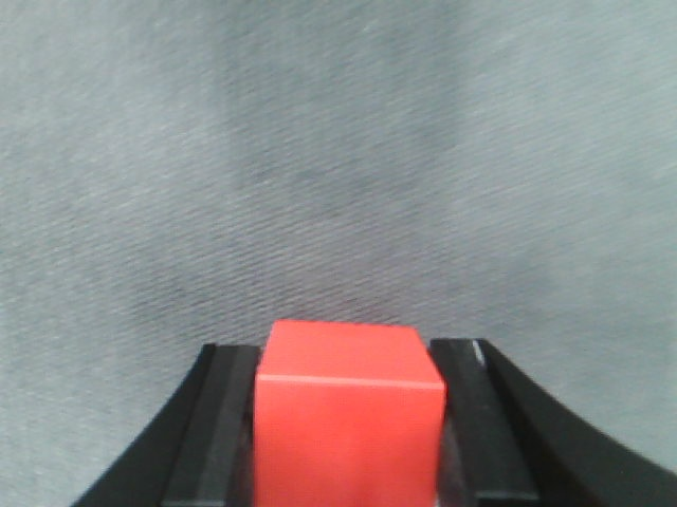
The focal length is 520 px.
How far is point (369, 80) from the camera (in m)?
0.123
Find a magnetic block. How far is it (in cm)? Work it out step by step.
Location: (349, 395)
Endpoints: (254, 414), (442, 414)
Size in the image = 442 - 254 = 188 px
Real size ≈ 3.2 cm
Distance from the camera = focal length · real size / size in the image = 520 · 3.2 / 188 = 8.9 cm
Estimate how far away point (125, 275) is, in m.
0.125
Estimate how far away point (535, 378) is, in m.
0.136
